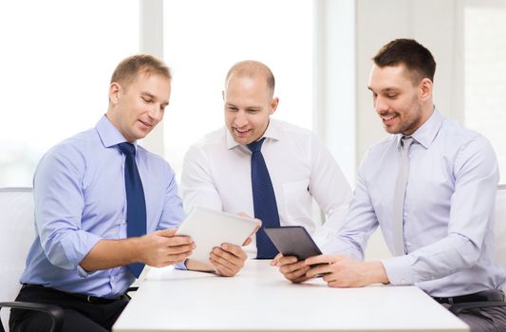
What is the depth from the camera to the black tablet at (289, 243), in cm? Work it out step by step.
Edges: (264, 229), (322, 253)
Physical span parallel to the image plane ≈ 21.0 cm
Apparent span = √((322 - 264)² + (253 - 229)²) = 63 px
Focal length ≈ 750 px
Depth = focal length × physical span / apparent span = 750 × 21.0 / 63 = 250.0 cm
